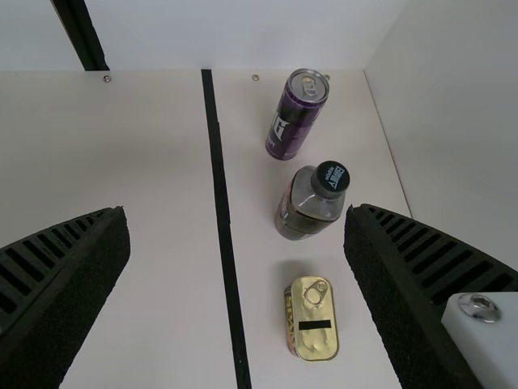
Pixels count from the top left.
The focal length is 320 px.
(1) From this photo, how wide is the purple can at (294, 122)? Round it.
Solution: roughly 5 cm
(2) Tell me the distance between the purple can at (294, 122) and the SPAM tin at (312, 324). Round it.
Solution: They're about 26 cm apart.
